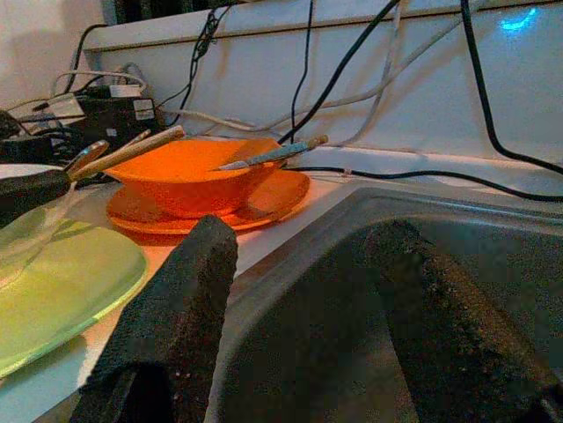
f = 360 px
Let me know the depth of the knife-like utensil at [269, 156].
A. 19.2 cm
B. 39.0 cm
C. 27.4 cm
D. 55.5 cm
C.

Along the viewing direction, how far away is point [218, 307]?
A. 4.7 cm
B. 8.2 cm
B.

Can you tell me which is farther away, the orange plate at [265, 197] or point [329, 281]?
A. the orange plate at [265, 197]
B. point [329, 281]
A.

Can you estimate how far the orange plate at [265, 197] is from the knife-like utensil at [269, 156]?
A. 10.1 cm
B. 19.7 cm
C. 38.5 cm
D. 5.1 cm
A.

